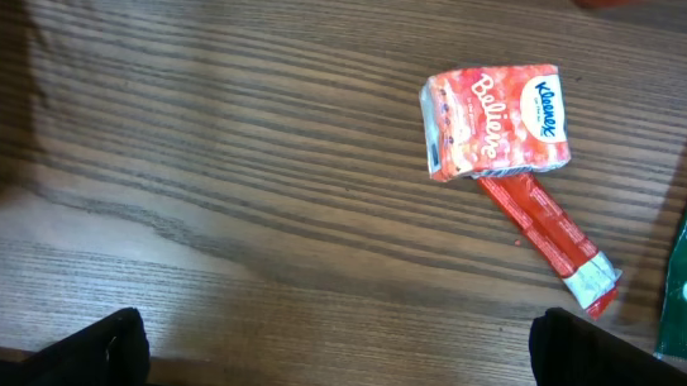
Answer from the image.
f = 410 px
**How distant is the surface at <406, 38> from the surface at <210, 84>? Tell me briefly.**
Approximately 12.0 centimetres.

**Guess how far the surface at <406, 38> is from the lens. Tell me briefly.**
Its depth is about 24.0 centimetres.

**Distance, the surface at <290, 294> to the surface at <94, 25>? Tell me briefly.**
It's about 20.2 centimetres.

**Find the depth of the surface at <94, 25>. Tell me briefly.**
Somewhere near 24.4 centimetres.

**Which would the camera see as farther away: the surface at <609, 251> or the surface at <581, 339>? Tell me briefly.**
Looks like the surface at <609, 251>.

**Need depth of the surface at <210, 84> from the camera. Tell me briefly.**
The camera is 24.7 centimetres from the surface at <210, 84>.

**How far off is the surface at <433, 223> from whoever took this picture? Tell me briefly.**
Roughly 25.4 centimetres from the viewpoint.

